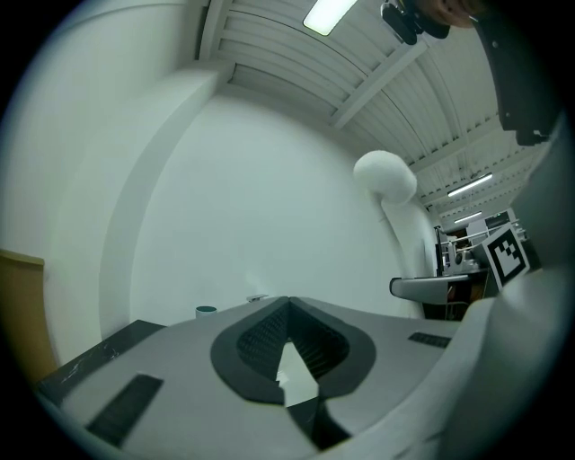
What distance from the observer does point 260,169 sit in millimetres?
793

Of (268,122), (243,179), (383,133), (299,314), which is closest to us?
(299,314)

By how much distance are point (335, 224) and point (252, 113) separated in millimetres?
1113

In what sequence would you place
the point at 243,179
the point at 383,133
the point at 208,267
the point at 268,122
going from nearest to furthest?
the point at 208,267, the point at 243,179, the point at 268,122, the point at 383,133

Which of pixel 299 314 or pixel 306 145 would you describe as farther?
pixel 306 145

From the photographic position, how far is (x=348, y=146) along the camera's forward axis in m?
1.436

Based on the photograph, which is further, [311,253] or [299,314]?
[311,253]

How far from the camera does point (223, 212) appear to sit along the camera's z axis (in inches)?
25.08

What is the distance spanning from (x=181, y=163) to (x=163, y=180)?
0.131 meters

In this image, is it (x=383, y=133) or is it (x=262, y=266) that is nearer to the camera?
(x=262, y=266)

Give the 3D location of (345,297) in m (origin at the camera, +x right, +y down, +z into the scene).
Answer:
(0.426, 0.492, 0.876)

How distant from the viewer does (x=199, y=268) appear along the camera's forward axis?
53.2cm

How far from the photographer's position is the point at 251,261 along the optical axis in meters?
0.648

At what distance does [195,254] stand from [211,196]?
296mm

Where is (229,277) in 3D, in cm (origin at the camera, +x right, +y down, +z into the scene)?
(-26.4, 22.0, 58.5)

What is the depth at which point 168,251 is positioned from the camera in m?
0.482

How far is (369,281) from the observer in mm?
1038

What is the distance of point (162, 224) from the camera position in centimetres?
48.8

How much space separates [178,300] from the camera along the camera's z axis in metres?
0.458

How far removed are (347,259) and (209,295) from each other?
91.4cm

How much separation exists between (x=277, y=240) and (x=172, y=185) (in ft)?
2.028

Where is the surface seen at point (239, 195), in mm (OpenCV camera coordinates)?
(-252, -185, 695)

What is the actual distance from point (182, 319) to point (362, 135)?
268.3 centimetres
